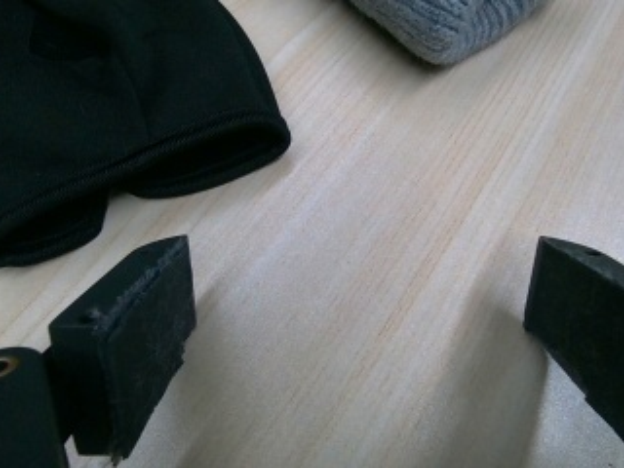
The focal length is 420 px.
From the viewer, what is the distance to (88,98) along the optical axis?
0.405ft

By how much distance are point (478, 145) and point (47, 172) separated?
4.81 inches

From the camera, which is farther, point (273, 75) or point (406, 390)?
point (273, 75)

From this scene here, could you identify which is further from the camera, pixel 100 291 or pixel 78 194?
pixel 78 194

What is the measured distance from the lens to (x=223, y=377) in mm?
99

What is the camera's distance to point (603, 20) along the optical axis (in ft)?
0.514

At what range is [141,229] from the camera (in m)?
0.117

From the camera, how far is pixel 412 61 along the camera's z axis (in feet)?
0.483

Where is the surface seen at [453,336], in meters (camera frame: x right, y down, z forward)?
(0.035, 0.025, 0.102)

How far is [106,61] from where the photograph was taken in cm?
13.4

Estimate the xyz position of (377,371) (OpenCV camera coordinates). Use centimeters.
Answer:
(1.5, 3.2, 9.9)

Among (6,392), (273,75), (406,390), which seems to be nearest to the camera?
(6,392)

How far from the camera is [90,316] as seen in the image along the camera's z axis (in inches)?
2.43

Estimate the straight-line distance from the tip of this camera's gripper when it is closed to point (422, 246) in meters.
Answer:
0.017

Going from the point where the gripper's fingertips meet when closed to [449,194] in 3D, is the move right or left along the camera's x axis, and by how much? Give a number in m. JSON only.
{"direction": "right", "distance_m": 0.027}

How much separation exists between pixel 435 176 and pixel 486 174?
0.050 ft

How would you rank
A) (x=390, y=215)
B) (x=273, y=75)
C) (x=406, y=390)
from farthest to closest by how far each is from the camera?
1. (x=273, y=75)
2. (x=390, y=215)
3. (x=406, y=390)

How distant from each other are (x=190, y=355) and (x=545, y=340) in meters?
0.079

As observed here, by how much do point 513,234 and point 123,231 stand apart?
107 mm

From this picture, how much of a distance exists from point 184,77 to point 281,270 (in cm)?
6.5

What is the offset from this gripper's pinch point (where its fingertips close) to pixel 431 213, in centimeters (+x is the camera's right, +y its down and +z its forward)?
(2.1, -1.3, 0.5)

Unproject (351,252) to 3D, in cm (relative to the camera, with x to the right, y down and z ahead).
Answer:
(1.1, 0.5, 11.3)

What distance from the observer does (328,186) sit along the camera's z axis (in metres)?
0.123

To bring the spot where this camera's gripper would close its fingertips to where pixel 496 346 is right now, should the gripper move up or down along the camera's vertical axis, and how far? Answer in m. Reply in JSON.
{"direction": "down", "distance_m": 0.020}

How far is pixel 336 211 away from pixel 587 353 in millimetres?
68

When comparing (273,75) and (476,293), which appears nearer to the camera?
(476,293)

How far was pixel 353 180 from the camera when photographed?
0.124 m
